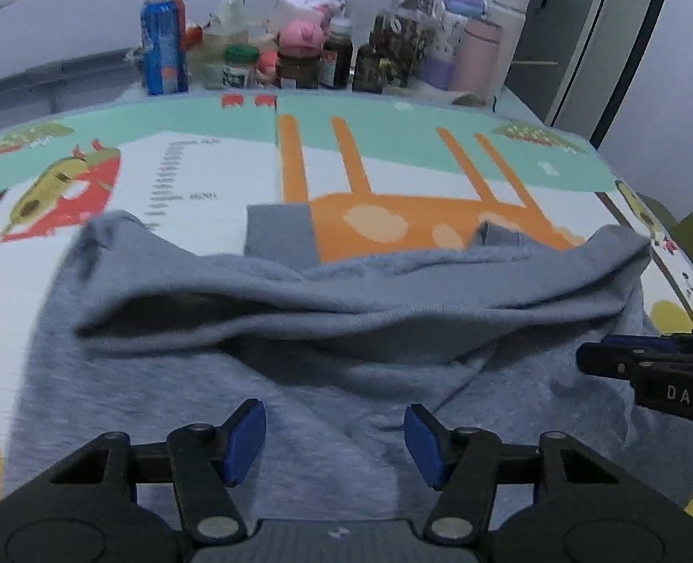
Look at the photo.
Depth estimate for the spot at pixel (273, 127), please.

It's roughly 47 centimetres from the lens.

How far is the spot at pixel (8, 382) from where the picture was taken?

Around 20 centimetres.

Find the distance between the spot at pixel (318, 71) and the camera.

55 centimetres from the camera.

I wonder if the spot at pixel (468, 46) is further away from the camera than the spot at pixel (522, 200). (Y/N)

Y.

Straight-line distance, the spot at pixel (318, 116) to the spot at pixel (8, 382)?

Around 46 centimetres, point to point.

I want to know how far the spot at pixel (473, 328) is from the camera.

About 20 centimetres from the camera.

